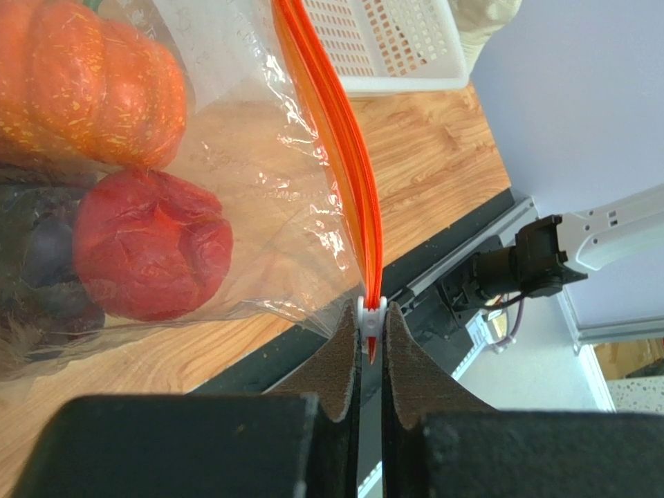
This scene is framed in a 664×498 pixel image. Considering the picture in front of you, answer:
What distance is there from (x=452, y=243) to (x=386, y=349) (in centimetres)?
53.6

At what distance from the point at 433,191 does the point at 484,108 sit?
0.31m

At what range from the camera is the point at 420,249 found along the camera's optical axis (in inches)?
22.00

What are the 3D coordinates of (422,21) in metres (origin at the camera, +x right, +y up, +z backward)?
(0.110, 0.275, -0.532)

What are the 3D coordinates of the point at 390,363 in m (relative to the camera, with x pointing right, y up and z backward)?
(0.012, -0.024, -0.092)

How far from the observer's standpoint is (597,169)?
72.9cm

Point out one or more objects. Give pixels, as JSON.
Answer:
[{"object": "red fruit", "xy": [151, 259]}, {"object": "orange zipper strip", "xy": [338, 135]}, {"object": "orange fruit", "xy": [57, 78]}]

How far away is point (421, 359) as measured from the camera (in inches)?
3.72

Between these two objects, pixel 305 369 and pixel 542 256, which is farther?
pixel 542 256

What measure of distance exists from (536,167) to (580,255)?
0.37 meters

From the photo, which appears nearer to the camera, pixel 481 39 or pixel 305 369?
pixel 305 369

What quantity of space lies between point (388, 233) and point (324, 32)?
241mm

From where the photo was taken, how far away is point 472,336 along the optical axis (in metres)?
0.58

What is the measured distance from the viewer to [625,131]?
2.237 ft

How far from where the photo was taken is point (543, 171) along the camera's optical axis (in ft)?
2.59

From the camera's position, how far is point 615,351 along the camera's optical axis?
2.40 m

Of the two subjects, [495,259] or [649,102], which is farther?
[649,102]

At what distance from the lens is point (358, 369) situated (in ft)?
0.29
